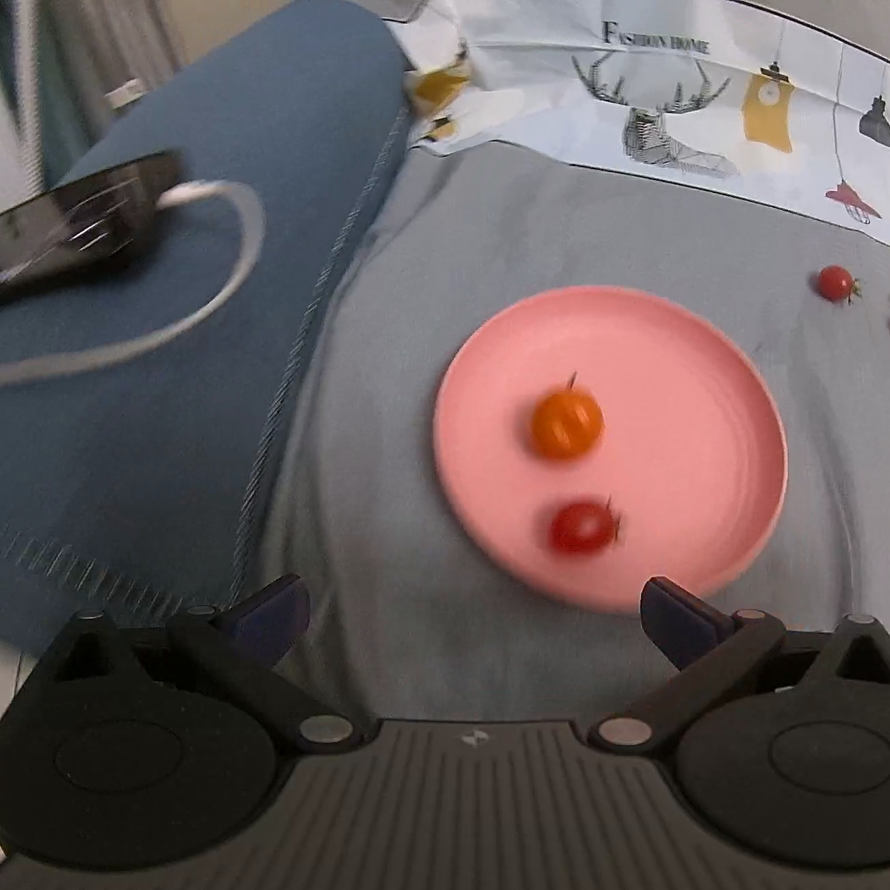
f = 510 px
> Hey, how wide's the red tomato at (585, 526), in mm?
That'd be about 33 millimeters.
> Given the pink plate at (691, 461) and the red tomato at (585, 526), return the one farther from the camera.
The pink plate, it's more distant.
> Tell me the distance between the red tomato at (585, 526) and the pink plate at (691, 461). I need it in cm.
Just about 8.7 centimeters.
